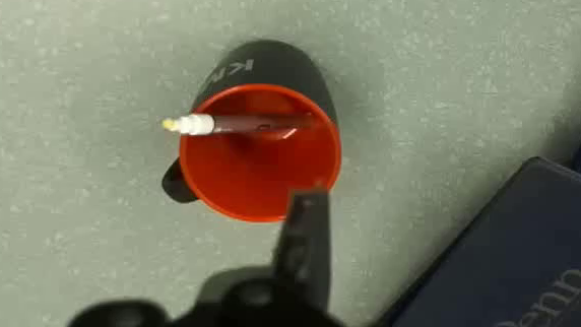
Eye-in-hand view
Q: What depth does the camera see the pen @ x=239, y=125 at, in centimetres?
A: 41.8 cm
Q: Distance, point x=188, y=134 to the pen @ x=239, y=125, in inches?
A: 1.4 in
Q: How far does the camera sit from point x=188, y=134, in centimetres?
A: 39.4 cm
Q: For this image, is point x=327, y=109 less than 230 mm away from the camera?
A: No
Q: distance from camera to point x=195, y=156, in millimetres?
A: 433 mm
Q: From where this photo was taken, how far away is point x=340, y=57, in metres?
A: 0.473 m
